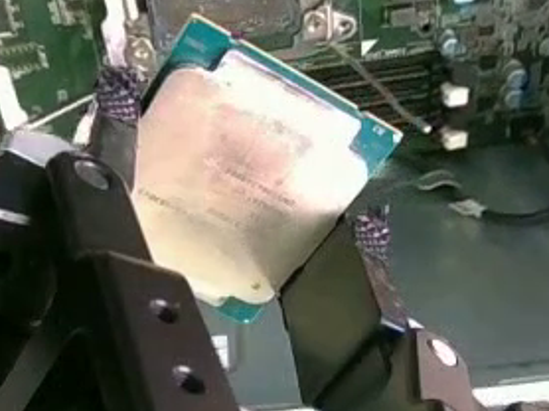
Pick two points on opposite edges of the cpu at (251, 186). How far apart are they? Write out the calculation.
True size ≈ 4.2 cm
Opposite edges: (139, 120), (328, 231)
Apparent size = √((328 - 139)² + (231 - 120)²) = 219 px
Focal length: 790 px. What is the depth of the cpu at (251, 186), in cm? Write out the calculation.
Distance = focal length · true size / apparent size = 790 · 4.2 / 219 = 15.2 cm
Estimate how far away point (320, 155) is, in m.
0.142
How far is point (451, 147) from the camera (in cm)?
32.3
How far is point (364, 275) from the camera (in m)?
0.136
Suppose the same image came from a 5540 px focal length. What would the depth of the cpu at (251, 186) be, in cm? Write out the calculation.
Distance = focal length · true size / apparent size = 5540 · 4.2 / 219 = 106.2 cm
